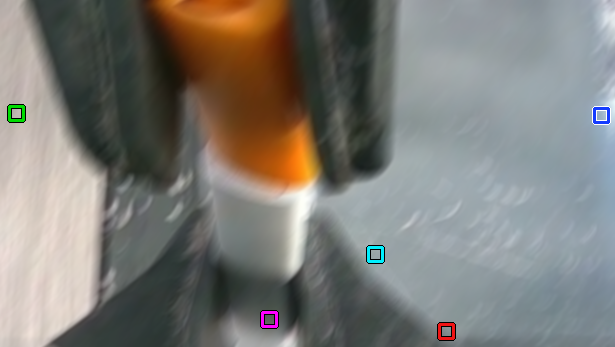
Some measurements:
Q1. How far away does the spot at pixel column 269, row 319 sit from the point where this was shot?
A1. about 12.5 centimeters

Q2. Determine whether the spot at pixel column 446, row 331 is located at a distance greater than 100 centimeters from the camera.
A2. no

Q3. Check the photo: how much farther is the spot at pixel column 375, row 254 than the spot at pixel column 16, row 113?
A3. about 10.2 centimeters

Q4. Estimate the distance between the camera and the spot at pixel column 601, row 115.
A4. about 69.0 centimeters

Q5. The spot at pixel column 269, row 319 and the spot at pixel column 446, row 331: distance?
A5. about 38.6 centimeters

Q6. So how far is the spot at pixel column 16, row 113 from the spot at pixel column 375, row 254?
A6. about 23.0 centimeters

